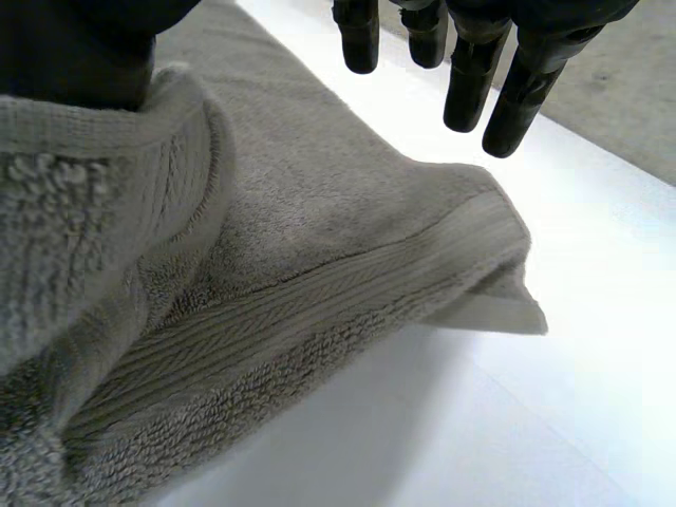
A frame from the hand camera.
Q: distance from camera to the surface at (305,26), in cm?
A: about 60.1 cm
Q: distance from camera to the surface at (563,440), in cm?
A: about 19.0 cm
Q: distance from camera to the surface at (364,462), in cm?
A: about 16.1 cm
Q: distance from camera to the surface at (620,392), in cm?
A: about 22.3 cm
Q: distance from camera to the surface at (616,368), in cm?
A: about 23.8 cm
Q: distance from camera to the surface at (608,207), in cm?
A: about 43.3 cm
